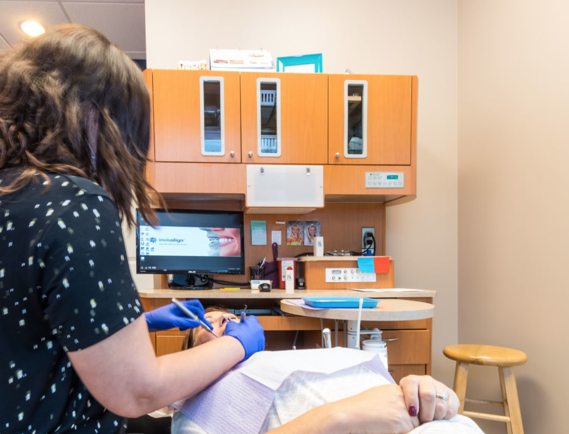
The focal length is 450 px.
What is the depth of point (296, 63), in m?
2.693
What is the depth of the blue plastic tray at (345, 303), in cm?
177.2
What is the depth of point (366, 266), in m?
2.523
